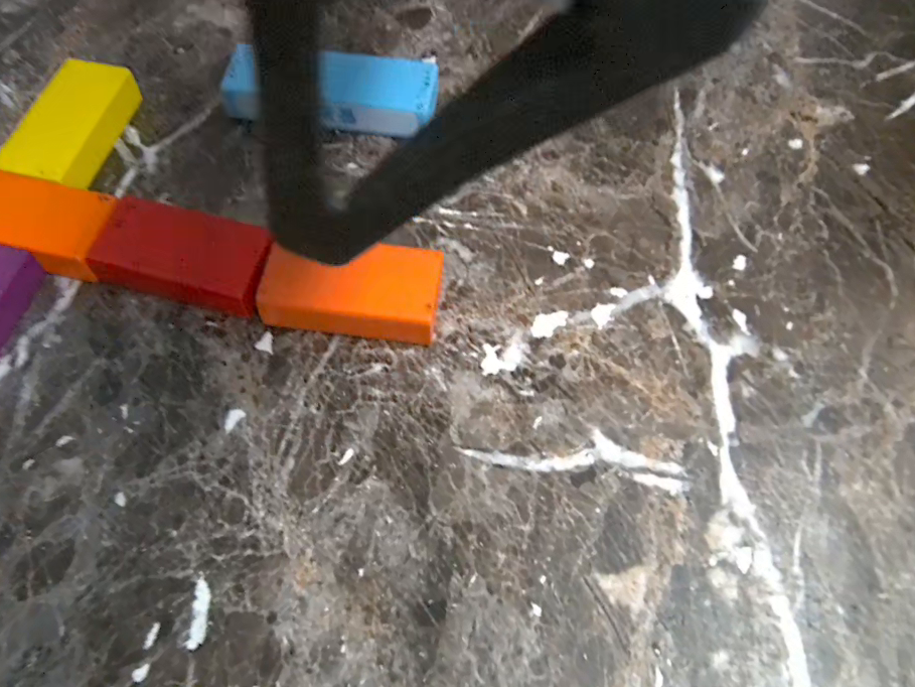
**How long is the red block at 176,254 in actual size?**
Approximately 6.1 cm.

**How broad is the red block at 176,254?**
Around 3.2 cm, I'd say.

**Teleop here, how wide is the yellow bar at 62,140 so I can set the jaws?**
Maybe 3.5 cm.

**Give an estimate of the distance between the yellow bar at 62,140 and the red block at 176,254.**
That's roughly 7.6 cm.

